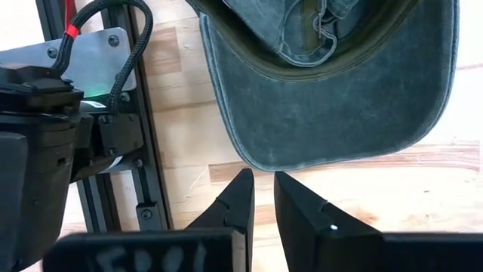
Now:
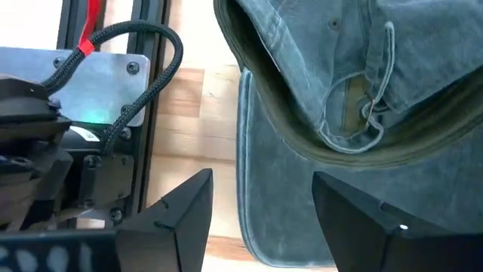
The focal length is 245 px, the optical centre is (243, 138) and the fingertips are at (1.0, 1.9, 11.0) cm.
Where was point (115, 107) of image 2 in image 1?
[110, 78]
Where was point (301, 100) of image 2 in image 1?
[256, 29]
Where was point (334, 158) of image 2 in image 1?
[301, 74]
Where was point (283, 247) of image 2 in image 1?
[274, 156]
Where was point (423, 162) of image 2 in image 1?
[374, 57]
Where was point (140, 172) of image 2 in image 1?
[147, 127]
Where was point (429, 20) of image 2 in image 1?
out of view
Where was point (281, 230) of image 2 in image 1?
[267, 142]
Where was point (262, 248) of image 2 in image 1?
[255, 158]
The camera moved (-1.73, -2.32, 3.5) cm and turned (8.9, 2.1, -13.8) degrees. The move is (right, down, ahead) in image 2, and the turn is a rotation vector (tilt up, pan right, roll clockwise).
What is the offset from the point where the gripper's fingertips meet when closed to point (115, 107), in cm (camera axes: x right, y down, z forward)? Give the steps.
Same point in image 1: (110, 78)
Lens distortion: small
With the camera's turn undone = (110, 78) rotated by (-8.9, -2.1, 13.8) degrees = (117, 86)
Shift in y = 86 - 107 = -21 px
Pixels from centre = 86 - 138 = -52 px
Depth = (focal length * move down - pixels from centre * move ahead) / shift = (245 * (-2.32) - (-52) * 3.5) / (-21) = (-568.4 - (-182)) / (-21) = -386.4 / (-21) = 18.4 cm
Right of the camera = (x - centre x) * depth / focal length = (115 - 243) * 18.4 / 245 = -9.6 cm
Down from the camera = (y - centre y) * depth / focal length = (107 - 138) * 18.4 / 245 = -2.3 cm
From the fingertips = (right, down, depth) - fingertips = (-9.6, -2.3, 18.4) - (1.0, 1.9, 11.0) = (-10.6, -4.2, 7.4) cm
Would closing now pinch that exact spot? no
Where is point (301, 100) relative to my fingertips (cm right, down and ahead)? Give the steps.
Same point in image 1: (256, 29)
Lens distortion: small
With the camera's turn undone = (256, 29) rotated by (-8.9, -2.1, 13.8) degrees = (266, 77)
Shift in x = 266 - 301 = -35 px
Pixels from centre = 266 - 243 = 23 px
Depth = (focal length * move right - pixels from centre * move ahead) / shift = (245 * (-1.73) - 23 * 3.5) / (-35) = (-423.85 - 80.5) / (-35) = -504.35 / (-35) = 14.4 cm
Right of the camera = (x - centre x) * depth / focal length = (301 - 243) * 14.4 / 245 = 3.4 cm
Down from the camera = (y - centre y) * depth / focal length = (100 - 138) * 14.4 / 245 = -2.2 cm
From the fingertips = (right, down, depth) - fingertips = (3.4, -2.2, 14.4) - (1.0, 1.9, 11.0) = (2.4, -4.1, 3.4) cm
Would closing now pinch that exact spot? no
